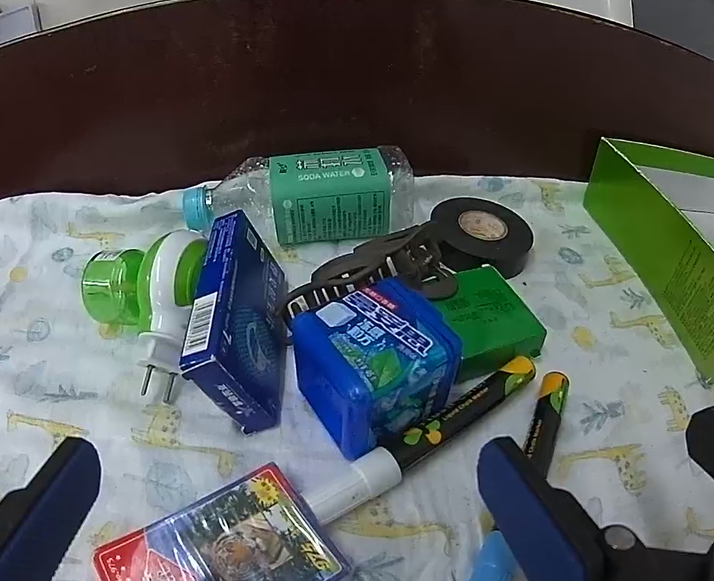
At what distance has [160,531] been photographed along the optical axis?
0.147 meters

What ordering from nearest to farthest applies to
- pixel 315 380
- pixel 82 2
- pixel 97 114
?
pixel 315 380
pixel 97 114
pixel 82 2

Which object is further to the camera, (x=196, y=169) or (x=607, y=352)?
(x=196, y=169)

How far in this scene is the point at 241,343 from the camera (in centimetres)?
19.2

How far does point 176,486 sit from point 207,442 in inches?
1.05

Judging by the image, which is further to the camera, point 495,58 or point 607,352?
point 495,58

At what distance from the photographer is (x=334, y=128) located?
1.050ft

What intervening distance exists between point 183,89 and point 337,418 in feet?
0.811

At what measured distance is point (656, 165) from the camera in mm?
356

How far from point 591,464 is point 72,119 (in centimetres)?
40.5

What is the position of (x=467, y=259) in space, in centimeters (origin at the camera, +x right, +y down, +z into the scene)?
(7.2, -2.0, 28.9)

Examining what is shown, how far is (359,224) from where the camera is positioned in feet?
0.974

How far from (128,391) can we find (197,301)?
0.238 ft

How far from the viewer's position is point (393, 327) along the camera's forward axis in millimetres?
185

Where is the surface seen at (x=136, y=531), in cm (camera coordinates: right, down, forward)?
(-8.5, 9.6, 14.5)

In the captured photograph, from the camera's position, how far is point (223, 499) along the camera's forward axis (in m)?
0.161

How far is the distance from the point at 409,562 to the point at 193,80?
316mm

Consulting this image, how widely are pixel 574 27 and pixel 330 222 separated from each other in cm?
25.2

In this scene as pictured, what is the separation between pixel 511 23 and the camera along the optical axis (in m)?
0.279

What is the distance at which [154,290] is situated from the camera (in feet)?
0.668

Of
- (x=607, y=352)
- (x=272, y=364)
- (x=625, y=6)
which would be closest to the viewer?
(x=272, y=364)

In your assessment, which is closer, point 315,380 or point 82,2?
point 315,380

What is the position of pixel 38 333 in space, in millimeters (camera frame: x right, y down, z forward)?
(-206, 26, 240)
